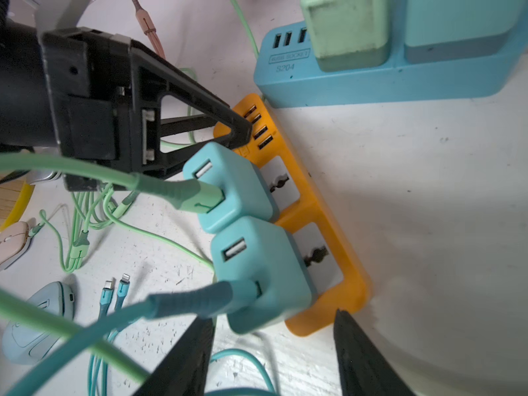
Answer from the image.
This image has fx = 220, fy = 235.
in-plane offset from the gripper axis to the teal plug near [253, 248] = Left: 0.9 cm / up: 2.7 cm.
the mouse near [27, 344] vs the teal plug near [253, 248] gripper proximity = The teal plug.
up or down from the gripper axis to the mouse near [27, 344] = Down.
